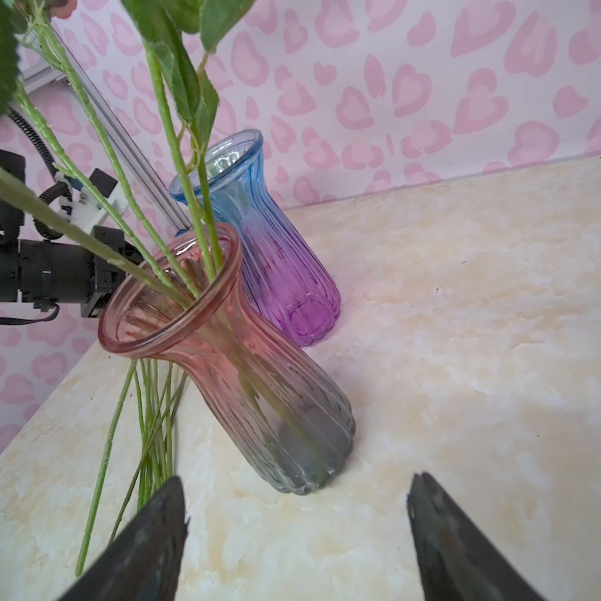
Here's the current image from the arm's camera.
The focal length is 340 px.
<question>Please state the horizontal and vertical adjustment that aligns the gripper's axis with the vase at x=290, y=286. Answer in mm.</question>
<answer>8mm left, then 68mm down</answer>
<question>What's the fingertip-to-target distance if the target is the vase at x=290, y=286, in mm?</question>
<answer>roughly 294mm</answer>
